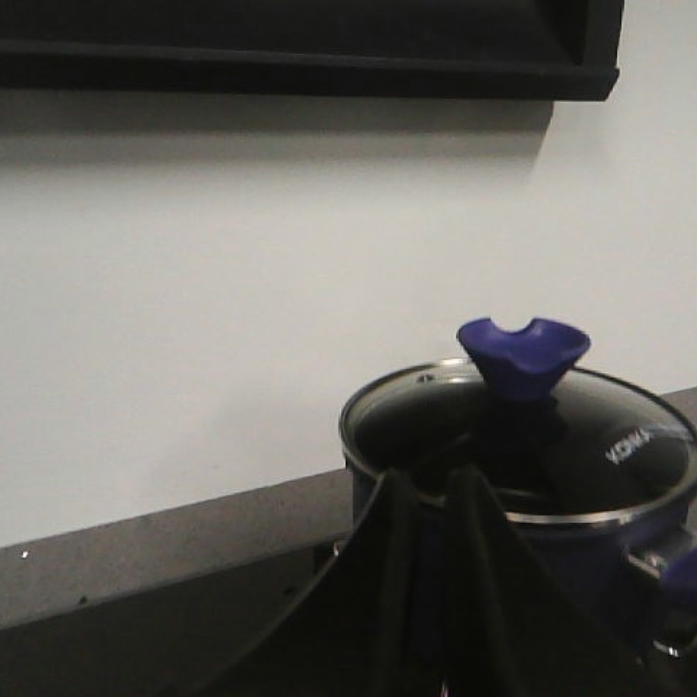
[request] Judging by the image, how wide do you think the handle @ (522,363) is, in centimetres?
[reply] 4.8 centimetres
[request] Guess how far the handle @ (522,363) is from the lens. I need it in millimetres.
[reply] 323 millimetres
